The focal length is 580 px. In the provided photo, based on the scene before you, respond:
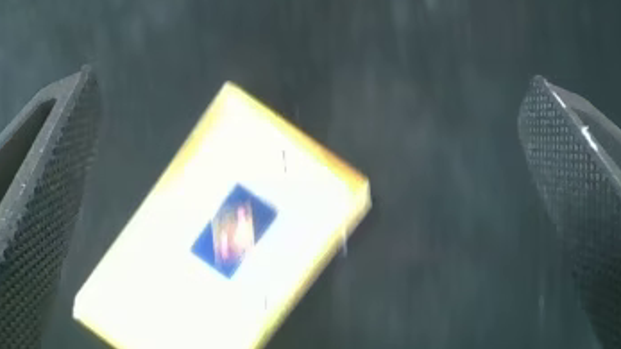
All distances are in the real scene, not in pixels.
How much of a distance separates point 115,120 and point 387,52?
4.11 inches

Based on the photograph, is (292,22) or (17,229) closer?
(17,229)

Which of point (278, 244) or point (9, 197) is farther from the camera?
point (278, 244)

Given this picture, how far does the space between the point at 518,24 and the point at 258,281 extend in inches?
5.25

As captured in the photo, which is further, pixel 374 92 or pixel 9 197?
pixel 374 92

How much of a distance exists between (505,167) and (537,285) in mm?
47

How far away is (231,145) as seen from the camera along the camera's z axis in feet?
0.653

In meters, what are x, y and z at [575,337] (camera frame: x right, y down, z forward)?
(0.101, 0.062, 0.236)

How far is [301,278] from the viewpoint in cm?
20.7

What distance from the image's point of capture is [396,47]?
0.215 metres

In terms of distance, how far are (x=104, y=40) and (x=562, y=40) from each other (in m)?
0.170

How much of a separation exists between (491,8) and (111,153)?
151 mm

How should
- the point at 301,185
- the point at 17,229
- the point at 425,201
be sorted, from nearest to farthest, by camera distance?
the point at 17,229 → the point at 301,185 → the point at 425,201

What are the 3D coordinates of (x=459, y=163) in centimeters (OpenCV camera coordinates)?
(5.5, -0.4, 22.3)

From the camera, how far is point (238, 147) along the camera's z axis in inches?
7.84

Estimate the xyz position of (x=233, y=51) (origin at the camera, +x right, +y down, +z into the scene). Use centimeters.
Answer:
(-2.9, -4.6, 21.1)

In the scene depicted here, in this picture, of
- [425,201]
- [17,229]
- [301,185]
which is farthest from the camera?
[425,201]

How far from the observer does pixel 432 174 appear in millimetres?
223

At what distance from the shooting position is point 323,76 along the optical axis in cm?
21.5

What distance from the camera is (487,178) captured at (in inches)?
8.85

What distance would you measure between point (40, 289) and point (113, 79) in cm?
13.2

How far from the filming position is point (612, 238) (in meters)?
0.099

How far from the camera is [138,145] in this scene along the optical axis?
0.701 ft
